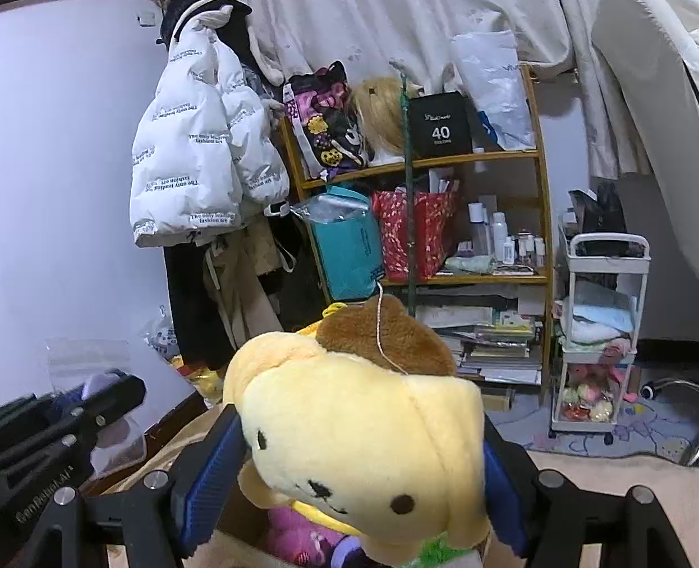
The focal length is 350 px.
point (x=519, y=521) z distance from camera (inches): 2
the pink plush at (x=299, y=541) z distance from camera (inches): 10
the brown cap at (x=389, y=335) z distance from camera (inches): 4
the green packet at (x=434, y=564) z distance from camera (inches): 6
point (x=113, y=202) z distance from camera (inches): 41
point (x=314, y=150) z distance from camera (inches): 37
